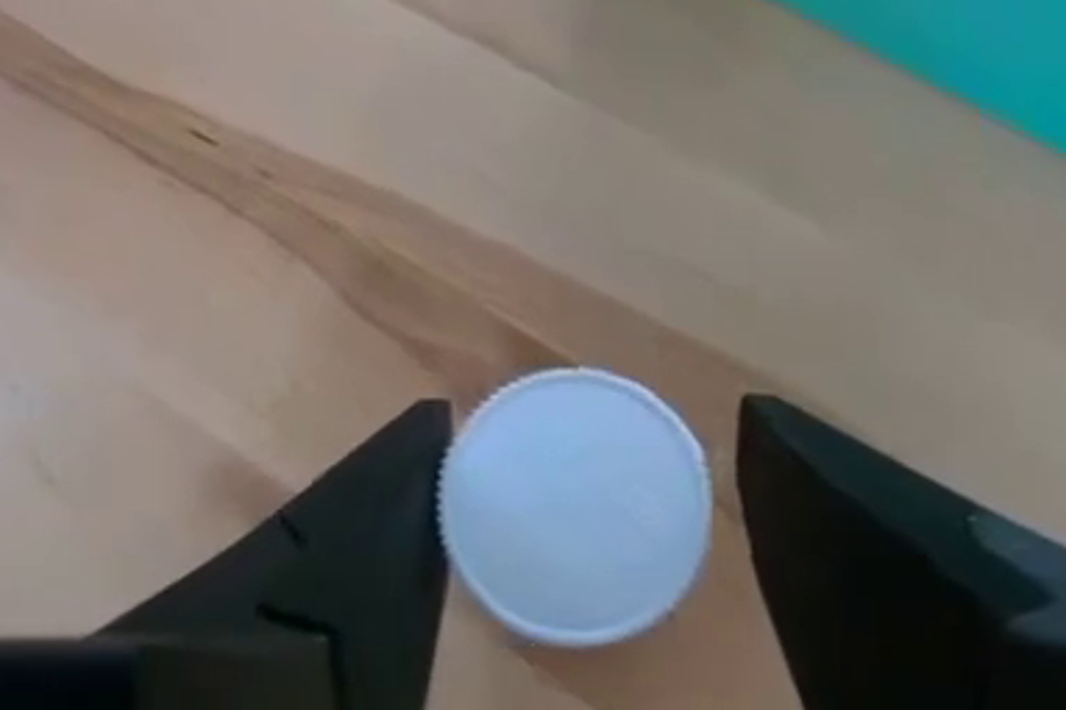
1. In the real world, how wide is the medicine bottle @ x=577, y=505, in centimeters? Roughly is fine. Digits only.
3
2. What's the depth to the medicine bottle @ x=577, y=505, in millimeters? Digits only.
89
